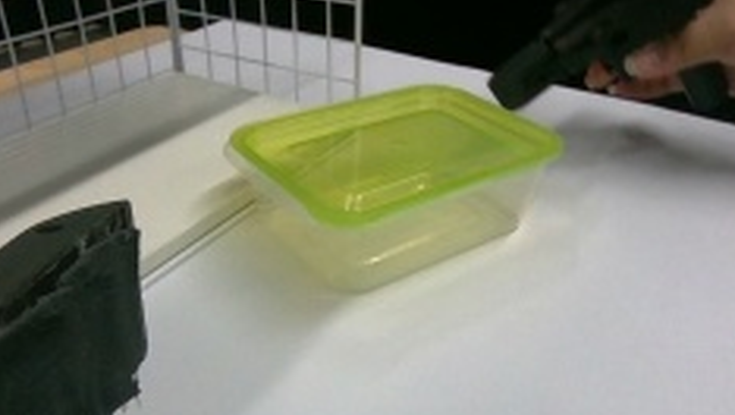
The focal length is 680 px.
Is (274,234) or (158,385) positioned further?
(274,234)

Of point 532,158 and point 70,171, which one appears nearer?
point 532,158

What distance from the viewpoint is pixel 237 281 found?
0.32m

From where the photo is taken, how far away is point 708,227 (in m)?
0.38

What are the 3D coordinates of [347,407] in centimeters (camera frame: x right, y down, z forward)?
(-0.7, 7.5, 25.7)

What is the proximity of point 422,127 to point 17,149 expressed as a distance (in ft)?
0.77

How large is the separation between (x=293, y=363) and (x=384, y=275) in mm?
68

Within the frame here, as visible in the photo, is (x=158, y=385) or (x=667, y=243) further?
(x=667, y=243)

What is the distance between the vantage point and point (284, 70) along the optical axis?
56.7cm

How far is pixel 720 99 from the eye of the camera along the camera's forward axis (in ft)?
1.38

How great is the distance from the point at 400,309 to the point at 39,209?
0.19 meters

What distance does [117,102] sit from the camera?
46.4cm

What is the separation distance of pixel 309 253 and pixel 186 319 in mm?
71

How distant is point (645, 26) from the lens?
0.37m

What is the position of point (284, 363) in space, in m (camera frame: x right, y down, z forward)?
(-0.033, 0.063, 0.276)

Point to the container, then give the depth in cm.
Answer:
[397, 155], 38.3 cm

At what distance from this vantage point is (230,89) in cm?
48.9

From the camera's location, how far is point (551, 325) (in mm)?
301
